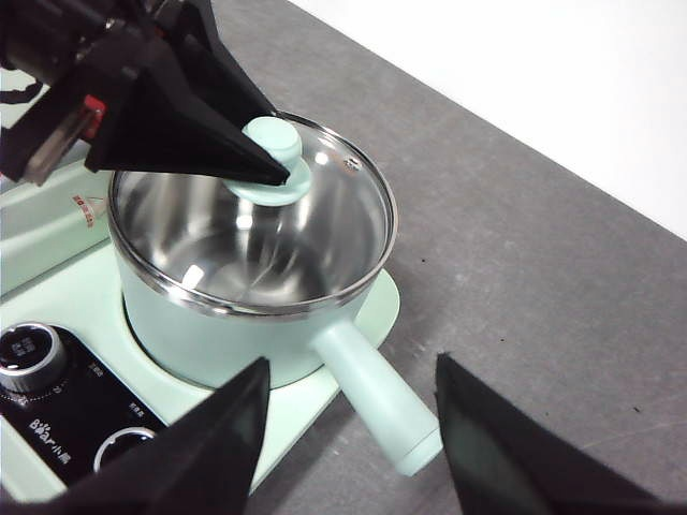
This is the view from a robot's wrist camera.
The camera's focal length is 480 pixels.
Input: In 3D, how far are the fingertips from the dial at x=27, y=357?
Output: 8.5 inches
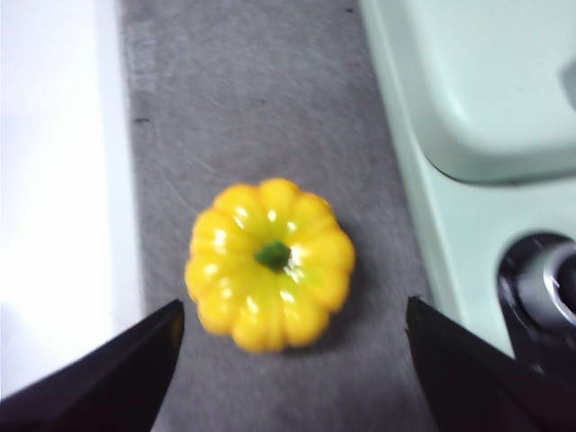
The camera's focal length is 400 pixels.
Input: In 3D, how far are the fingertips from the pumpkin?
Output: 2.0 inches
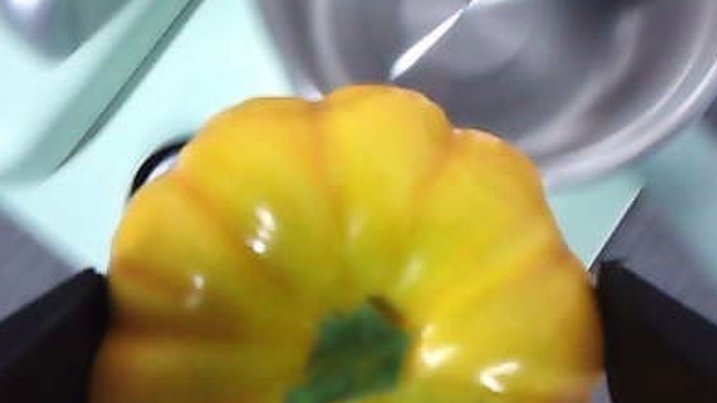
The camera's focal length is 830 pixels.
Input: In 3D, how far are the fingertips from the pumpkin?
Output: 0.8 inches
